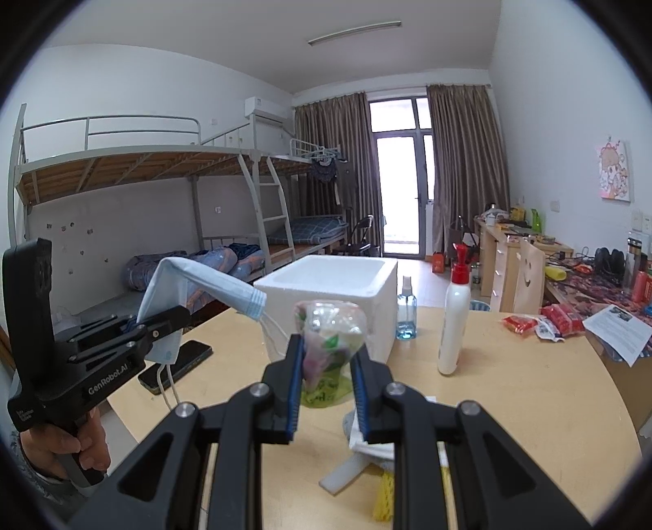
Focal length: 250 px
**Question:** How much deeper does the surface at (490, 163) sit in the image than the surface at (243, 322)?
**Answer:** 2.09 meters

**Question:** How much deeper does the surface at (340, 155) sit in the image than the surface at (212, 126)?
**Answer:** 1.05 meters

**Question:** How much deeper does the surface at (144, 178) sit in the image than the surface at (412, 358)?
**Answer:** 1.34 meters

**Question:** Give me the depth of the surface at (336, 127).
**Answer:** 3.50 meters

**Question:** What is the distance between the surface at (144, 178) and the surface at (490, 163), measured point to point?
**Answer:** 4.15 meters

